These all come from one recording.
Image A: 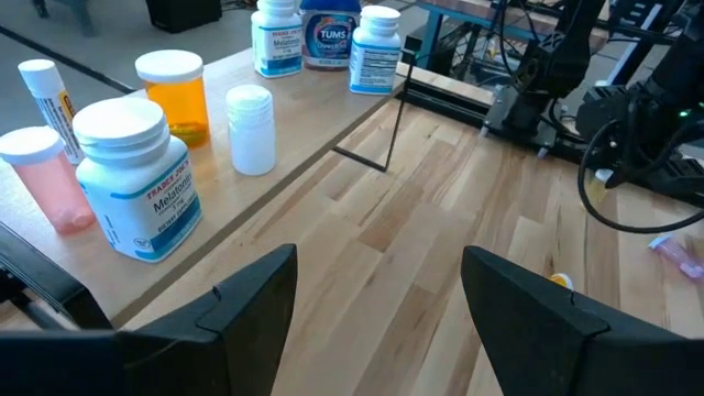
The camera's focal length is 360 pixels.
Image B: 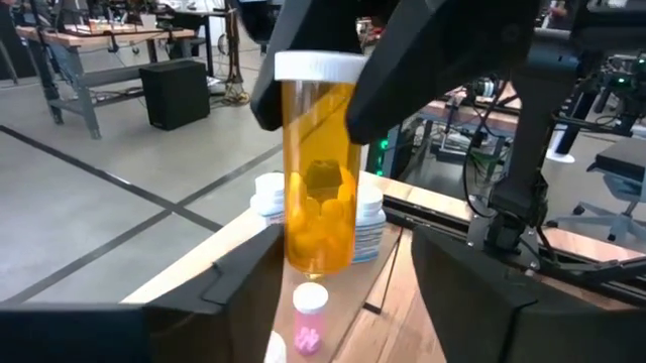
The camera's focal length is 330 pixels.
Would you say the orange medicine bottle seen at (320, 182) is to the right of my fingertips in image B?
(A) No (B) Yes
A
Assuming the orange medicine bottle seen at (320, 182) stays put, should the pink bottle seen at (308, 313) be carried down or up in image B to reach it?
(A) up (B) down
A
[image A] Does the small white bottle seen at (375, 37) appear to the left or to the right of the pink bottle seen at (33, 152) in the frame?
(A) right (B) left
A
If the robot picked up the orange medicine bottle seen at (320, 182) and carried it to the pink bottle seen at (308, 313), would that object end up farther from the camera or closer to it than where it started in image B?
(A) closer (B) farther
B
